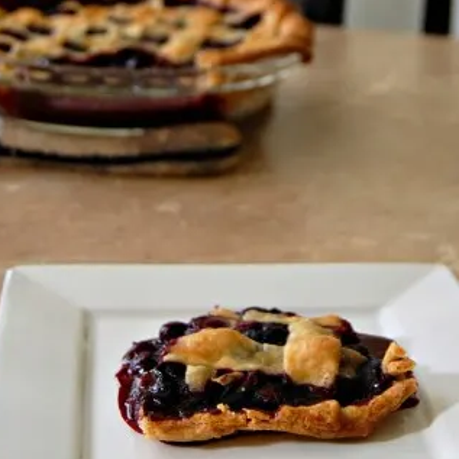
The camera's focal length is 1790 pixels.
At its longest, the pie slice at (262,377) measures roughly 11.0 cm.
The camera depth at the pie slice at (262,377) is 66.2 cm.
